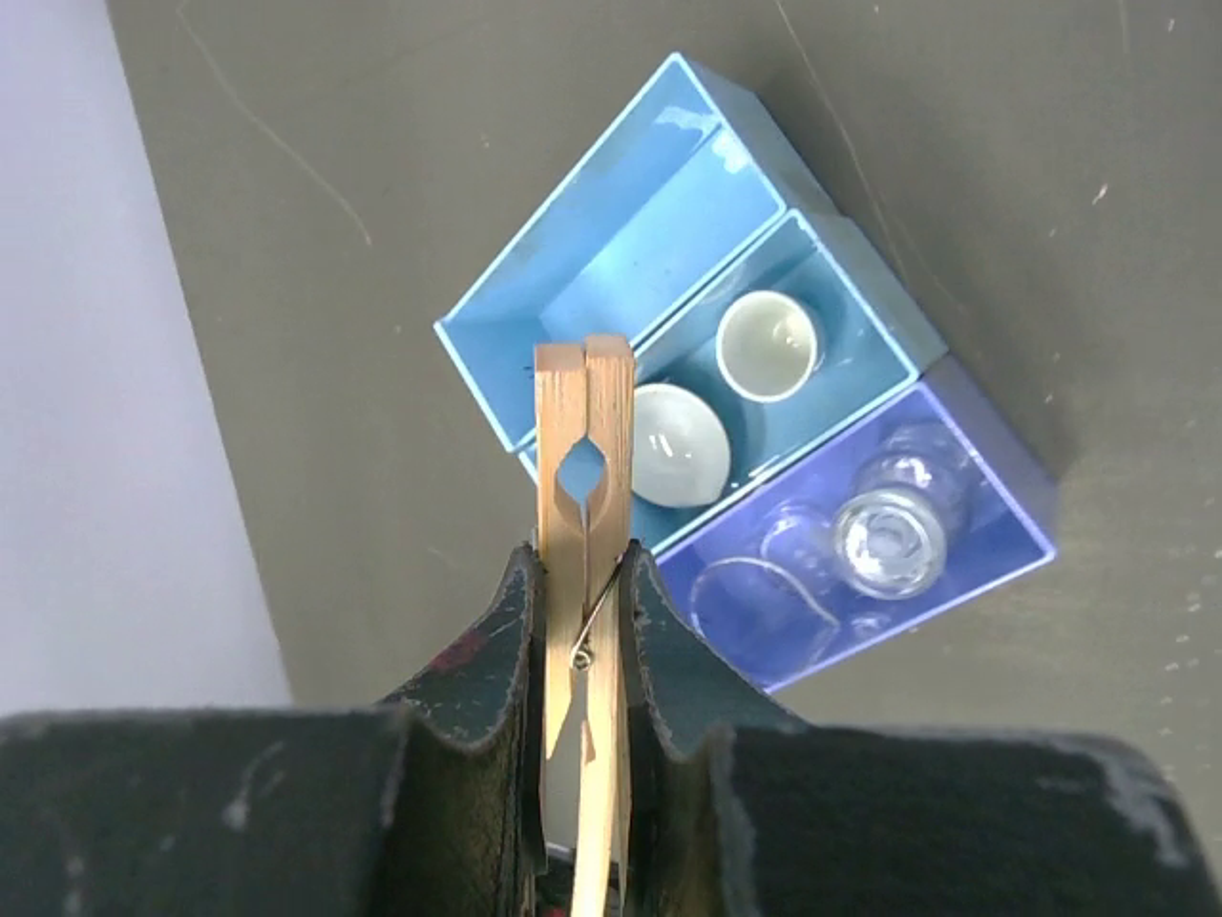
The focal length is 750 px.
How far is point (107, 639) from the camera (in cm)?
59.6
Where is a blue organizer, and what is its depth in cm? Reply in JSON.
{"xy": [770, 644], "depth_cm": 33.0}
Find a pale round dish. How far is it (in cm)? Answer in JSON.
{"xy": [680, 444], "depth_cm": 36.1}
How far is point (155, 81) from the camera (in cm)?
56.1
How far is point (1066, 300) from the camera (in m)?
0.286
